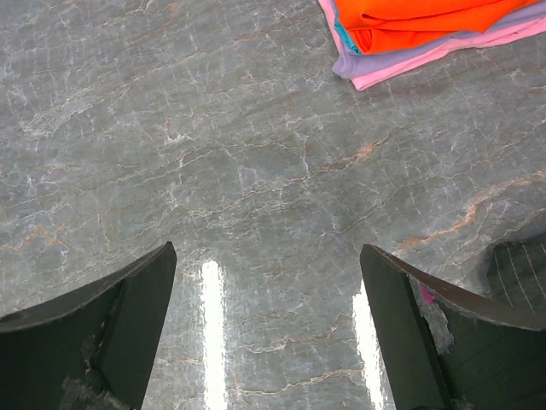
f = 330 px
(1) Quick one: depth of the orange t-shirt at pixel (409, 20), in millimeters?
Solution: 273 millimeters
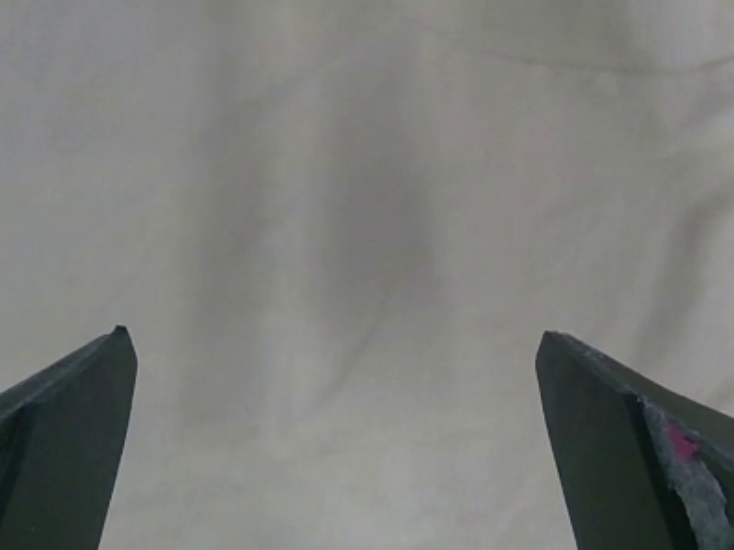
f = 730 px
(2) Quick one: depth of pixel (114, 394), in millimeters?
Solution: 137 millimeters
